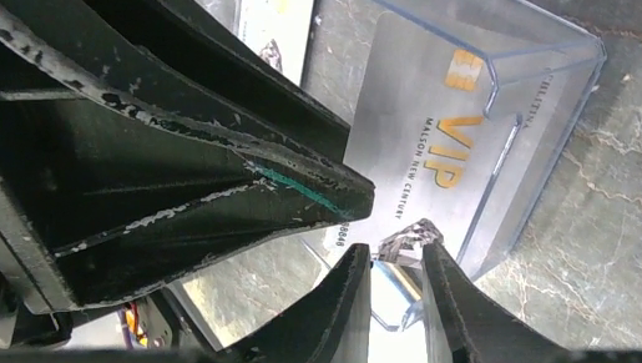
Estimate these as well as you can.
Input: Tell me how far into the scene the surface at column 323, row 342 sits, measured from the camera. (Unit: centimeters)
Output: about 8.1cm
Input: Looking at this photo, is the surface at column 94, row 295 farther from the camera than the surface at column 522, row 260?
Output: no
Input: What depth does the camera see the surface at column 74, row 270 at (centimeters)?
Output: about 13.3cm
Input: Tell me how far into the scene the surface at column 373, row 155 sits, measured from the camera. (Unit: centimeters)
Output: about 15.9cm
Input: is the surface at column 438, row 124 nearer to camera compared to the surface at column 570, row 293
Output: yes
